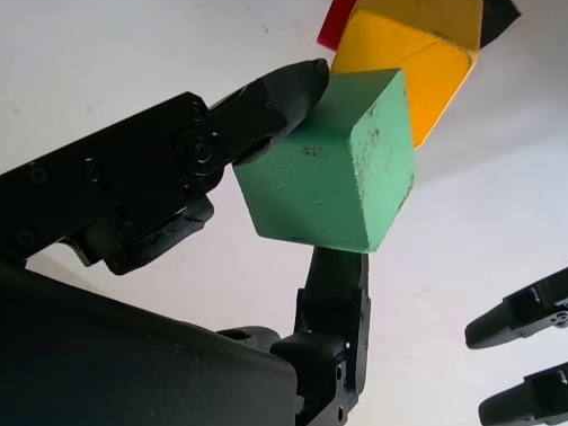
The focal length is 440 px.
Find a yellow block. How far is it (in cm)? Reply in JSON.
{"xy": [419, 28], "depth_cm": 15.2}
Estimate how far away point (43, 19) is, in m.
0.317
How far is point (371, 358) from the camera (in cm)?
50.3
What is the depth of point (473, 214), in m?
0.320
